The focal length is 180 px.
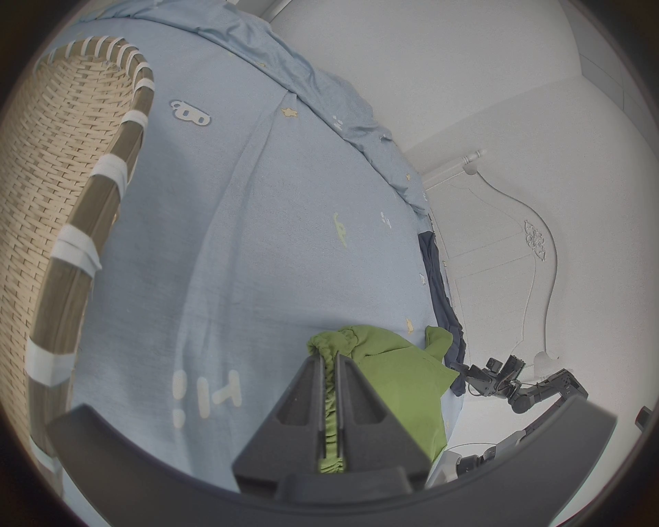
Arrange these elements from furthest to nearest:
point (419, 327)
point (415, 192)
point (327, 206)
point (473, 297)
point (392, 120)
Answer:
point (392, 120), point (473, 297), point (415, 192), point (419, 327), point (327, 206)

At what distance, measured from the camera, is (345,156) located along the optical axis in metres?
0.363

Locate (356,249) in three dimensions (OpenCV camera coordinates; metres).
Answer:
(0.040, -0.021, 0.260)

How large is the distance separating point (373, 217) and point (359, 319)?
22.4cm

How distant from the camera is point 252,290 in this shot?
0.415 feet

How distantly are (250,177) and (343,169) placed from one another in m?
0.226

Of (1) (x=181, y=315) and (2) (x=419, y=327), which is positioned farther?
(2) (x=419, y=327)

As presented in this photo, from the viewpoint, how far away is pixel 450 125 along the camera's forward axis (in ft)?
3.749

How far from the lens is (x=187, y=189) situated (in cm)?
10.8

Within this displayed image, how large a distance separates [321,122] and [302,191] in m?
0.276

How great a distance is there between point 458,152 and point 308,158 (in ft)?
4.855

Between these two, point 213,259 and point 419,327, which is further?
point 419,327

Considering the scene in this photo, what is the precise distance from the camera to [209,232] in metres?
0.114

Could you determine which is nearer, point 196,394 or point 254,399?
point 196,394

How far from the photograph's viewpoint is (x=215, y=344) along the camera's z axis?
9.4 cm

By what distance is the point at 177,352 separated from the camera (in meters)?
0.076

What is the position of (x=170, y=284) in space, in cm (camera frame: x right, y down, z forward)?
(-9.7, 1.3, 8.5)

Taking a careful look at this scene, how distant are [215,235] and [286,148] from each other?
172 mm

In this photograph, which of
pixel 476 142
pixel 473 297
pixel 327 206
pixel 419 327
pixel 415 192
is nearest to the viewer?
pixel 327 206

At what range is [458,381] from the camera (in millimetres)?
451

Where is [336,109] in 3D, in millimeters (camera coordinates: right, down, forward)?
(19, -392, 365)

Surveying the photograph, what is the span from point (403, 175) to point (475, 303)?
0.746m

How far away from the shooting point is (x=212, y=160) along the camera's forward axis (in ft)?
0.427
